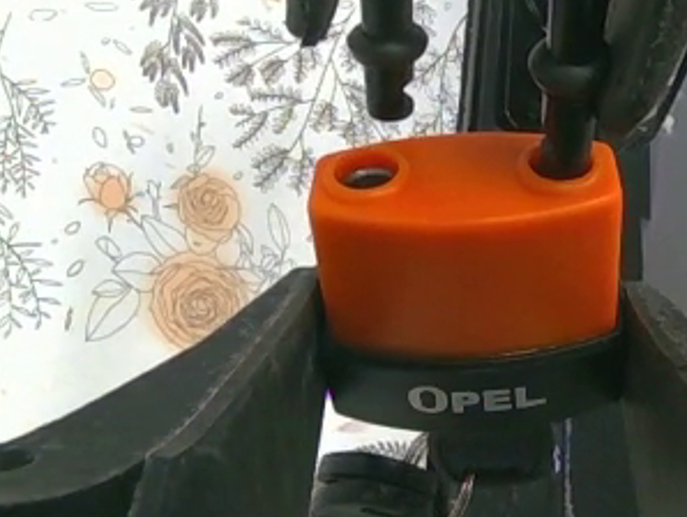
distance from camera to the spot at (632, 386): 13 cm
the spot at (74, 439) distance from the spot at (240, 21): 35 cm
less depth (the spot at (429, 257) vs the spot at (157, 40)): The spot at (429, 257)
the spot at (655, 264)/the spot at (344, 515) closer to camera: The spot at (344, 515)
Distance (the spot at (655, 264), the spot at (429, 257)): 42 cm
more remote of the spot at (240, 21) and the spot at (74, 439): The spot at (240, 21)
